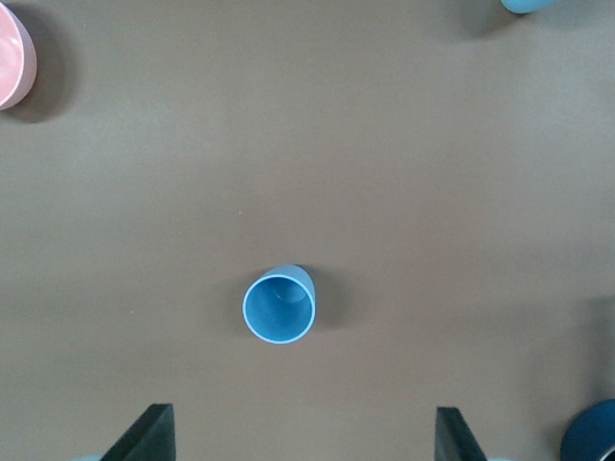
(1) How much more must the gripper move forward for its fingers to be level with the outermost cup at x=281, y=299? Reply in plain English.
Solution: The forward distance from the fingertips along the tool axis to the outermost cup at x=281, y=299 is 42.0 cm.
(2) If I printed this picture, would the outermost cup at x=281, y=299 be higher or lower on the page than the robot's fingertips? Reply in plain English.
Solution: In the picture, the outermost cup at x=281, y=299 appears higher than the robot's fingertips.
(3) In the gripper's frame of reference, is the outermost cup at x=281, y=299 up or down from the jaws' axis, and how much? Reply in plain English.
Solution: The up/down offset of the outermost cup at x=281, y=299 from the tool axis, in the end effector's frame, is 4.6 cm down.
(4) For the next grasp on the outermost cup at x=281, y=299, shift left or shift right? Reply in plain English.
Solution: In the photo, the outermost cup at x=281, y=299 is found to the left of the gripper.
